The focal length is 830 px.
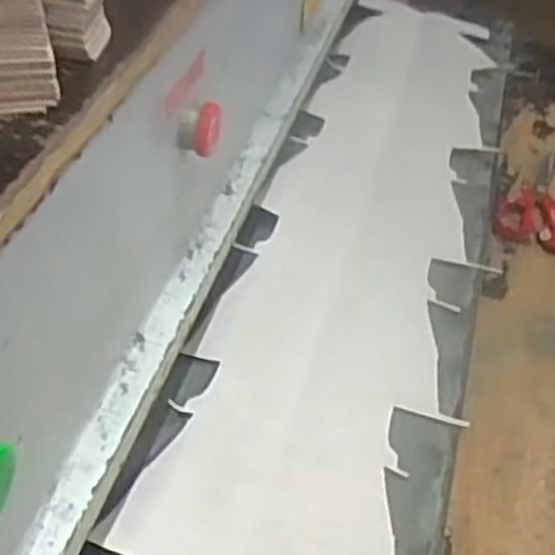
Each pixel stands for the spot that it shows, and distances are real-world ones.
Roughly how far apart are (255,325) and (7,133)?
0.40 metres

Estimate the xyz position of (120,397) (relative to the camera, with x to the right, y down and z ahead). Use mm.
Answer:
(-109, 83, 567)

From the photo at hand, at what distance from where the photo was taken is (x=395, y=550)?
0.60 metres

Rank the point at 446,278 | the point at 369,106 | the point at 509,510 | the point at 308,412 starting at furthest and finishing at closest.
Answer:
1. the point at 369,106
2. the point at 446,278
3. the point at 308,412
4. the point at 509,510

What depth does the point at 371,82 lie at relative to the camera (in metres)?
1.15

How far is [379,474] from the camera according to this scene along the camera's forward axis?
662mm

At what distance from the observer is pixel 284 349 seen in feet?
2.52

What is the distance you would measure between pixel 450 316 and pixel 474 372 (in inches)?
3.01

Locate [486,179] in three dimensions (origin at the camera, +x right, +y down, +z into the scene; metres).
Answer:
(0.240, -0.112, 0.974)

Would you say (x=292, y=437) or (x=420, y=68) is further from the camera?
(x=420, y=68)

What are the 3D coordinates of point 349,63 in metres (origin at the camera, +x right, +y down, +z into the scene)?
(0.099, -0.294, 1.163)

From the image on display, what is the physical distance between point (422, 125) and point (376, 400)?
1.663 feet

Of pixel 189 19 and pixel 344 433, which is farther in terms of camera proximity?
pixel 344 433

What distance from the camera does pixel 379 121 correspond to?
43.77 inches

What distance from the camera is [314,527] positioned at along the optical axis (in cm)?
61.6

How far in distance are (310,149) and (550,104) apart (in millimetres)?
368

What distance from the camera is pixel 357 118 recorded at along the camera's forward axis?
1.09 meters

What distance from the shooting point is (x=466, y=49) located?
1.20 meters

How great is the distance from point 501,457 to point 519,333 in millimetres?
153

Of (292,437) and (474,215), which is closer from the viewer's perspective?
(292,437)

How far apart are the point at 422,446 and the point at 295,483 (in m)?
0.11

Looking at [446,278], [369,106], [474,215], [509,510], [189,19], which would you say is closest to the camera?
[189,19]

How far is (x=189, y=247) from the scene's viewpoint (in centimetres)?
69.0
